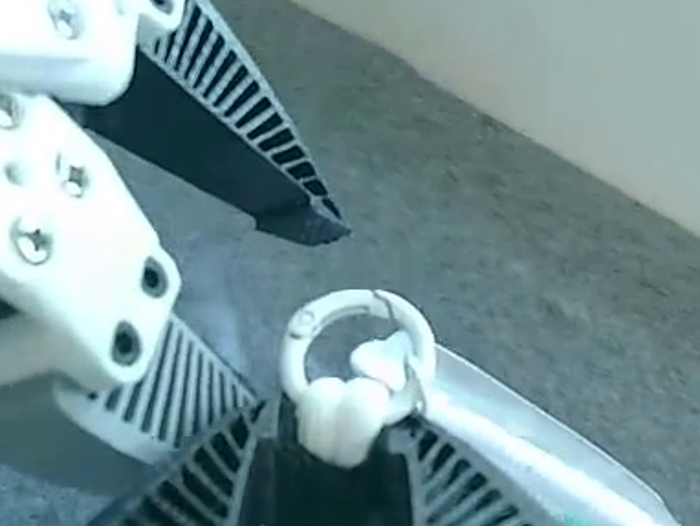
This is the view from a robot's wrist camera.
* **more distant of the spot at pixel x=382, y=259 / the spot at pixel x=299, y=175:** The spot at pixel x=382, y=259.
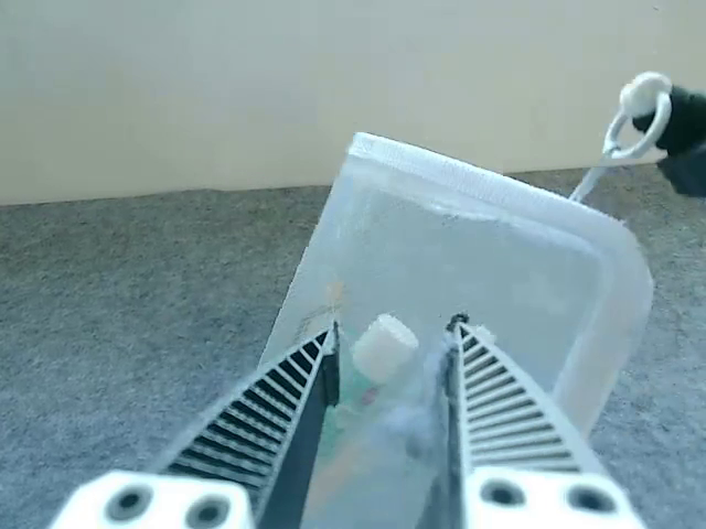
* **more distant of the spot at pixel x=139, y=315 / the spot at pixel x=537, y=411:** The spot at pixel x=139, y=315.
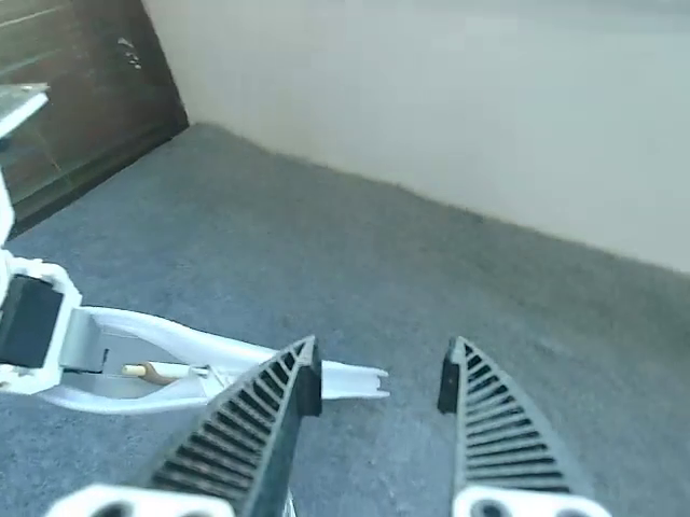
* **more distant of the spot at pixel x=672, y=264 / the spot at pixel x=155, y=441:** The spot at pixel x=672, y=264.
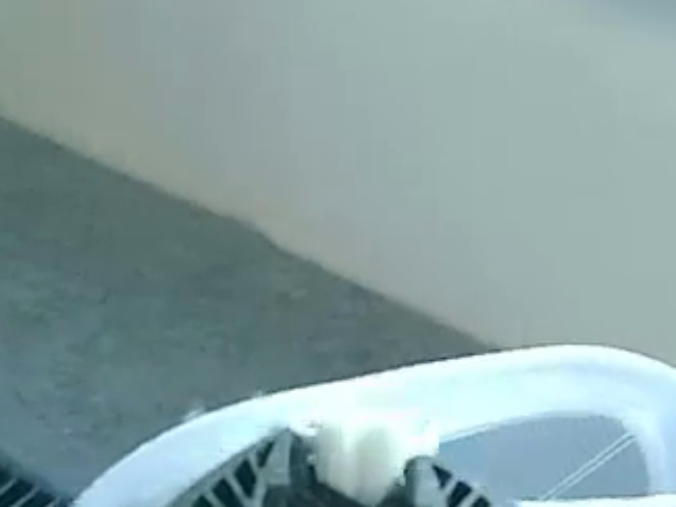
* **more distant of the spot at pixel x=50, y=464 / the spot at pixel x=229, y=69:** The spot at pixel x=229, y=69.
